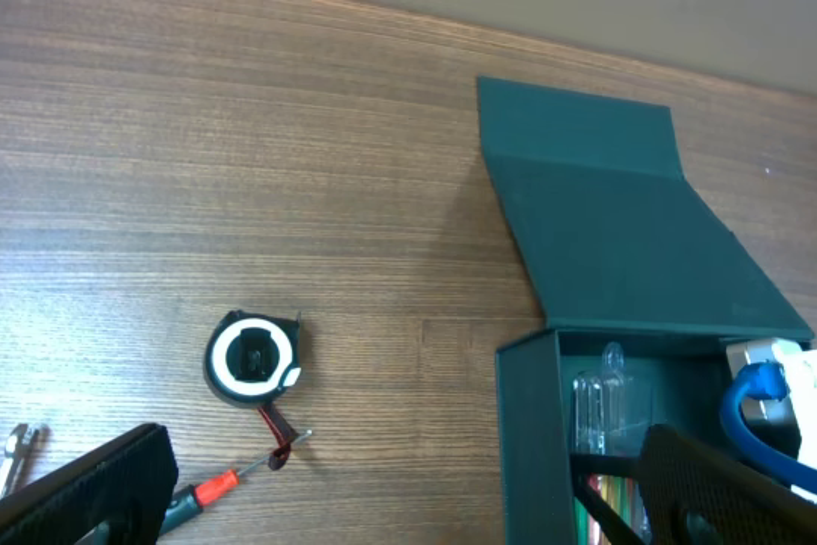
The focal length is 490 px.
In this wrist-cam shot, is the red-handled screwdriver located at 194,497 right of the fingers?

no

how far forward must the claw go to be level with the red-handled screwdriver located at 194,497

4.8 in

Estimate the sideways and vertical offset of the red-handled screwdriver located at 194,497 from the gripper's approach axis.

4.8 in to the left, 6.4 in down

